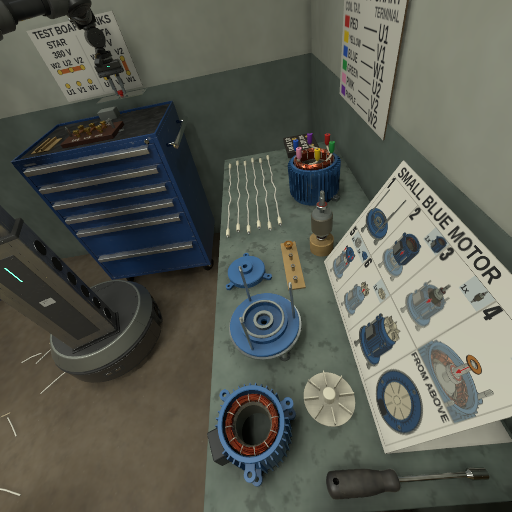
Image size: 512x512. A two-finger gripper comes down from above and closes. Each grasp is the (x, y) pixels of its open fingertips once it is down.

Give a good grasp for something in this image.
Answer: [[385, 458], [389, 506]]

